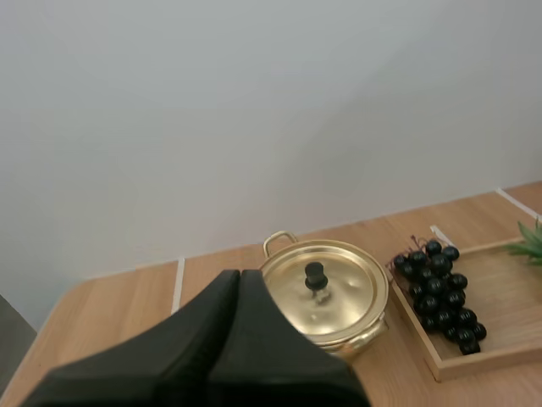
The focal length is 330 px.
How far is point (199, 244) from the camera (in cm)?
60.7
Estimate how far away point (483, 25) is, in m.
0.458
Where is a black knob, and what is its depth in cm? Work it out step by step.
Position in the image: (317, 280)
Edges: (316, 262), (316, 289)
Span in pixels = 289 − 262 = 27 px
Real span ≈ 3.1 cm
Distance from the camera = focal length × real span / span in pixels = 330 × 3.1 / 27 = 37.9 cm
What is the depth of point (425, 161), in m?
0.576
